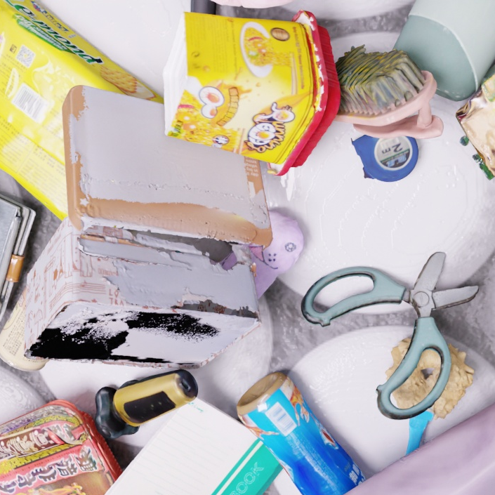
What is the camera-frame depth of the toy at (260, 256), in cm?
64.0
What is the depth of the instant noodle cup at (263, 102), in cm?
54.2
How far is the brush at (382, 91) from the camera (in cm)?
53.8
